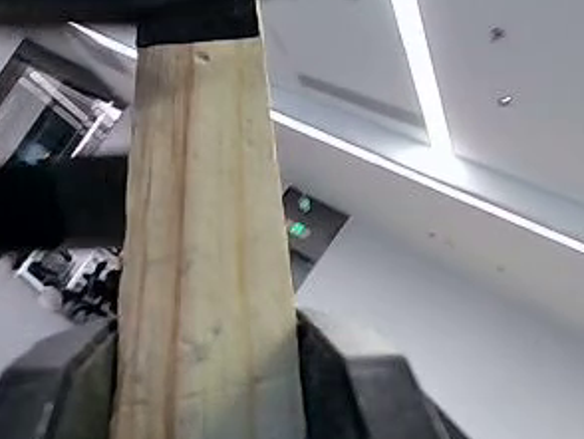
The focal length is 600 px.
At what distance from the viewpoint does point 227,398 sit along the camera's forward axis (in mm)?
79

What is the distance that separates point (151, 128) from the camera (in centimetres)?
10.9

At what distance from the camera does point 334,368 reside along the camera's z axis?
72 mm

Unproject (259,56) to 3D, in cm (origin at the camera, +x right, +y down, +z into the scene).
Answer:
(-0.6, -3.1, 11.6)

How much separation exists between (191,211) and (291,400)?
3.8 cm

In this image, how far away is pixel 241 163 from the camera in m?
0.106

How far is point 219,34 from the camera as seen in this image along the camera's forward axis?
0.119m

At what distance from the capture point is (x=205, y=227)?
0.323ft

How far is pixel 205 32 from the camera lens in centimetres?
11.9

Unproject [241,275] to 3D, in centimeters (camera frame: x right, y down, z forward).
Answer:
(-0.8, 0.9, 9.1)

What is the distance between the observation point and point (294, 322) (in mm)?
86

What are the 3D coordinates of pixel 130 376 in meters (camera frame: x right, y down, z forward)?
(-0.023, 0.023, 0.084)

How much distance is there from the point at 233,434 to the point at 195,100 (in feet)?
0.204

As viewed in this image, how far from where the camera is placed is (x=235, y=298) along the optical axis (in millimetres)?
89
